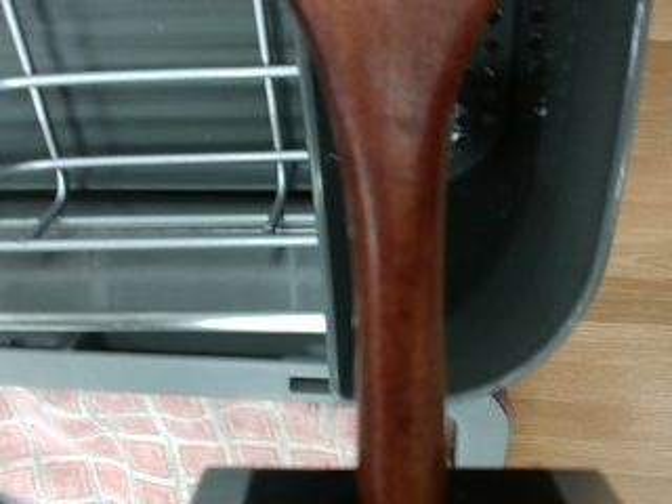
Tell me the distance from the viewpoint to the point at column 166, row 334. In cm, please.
20.0 cm.
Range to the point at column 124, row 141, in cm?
25.3 cm.
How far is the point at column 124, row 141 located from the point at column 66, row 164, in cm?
2.4 cm.
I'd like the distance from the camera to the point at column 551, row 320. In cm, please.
13.2 cm.
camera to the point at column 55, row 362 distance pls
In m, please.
0.199 m.
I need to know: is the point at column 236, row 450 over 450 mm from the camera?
No.
